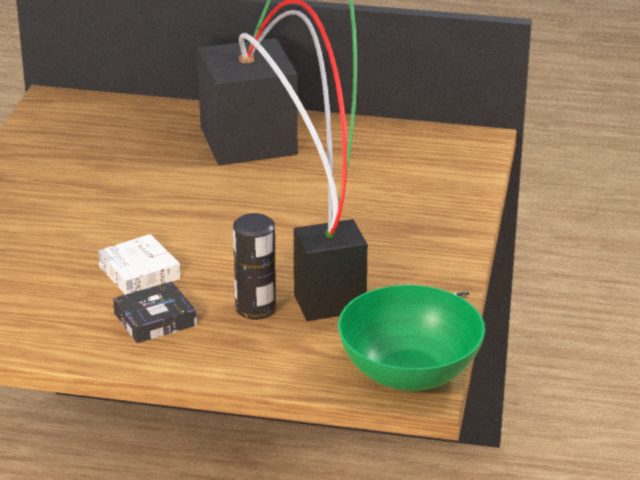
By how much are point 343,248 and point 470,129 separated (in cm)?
54.8

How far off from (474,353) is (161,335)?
0.41 metres

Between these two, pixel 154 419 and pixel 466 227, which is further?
pixel 154 419

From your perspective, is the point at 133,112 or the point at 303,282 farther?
the point at 133,112

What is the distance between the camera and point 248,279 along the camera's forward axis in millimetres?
2204

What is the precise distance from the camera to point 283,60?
8.393ft

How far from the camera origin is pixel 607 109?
13.248ft

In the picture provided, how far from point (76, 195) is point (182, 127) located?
245 millimetres

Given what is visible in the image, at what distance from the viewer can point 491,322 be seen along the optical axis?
2.87 metres

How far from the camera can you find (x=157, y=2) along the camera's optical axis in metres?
2.67

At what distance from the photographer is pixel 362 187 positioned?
2521 mm

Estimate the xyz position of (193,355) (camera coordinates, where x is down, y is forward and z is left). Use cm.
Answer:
(14.4, 217.6, 15.8)

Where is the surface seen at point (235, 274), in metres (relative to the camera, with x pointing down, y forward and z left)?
(0.044, 2.218, 0.108)

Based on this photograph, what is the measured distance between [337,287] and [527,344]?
1108 millimetres

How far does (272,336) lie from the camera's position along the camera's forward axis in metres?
2.21

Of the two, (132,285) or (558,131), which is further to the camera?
(558,131)

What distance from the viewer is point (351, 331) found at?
7.064 feet
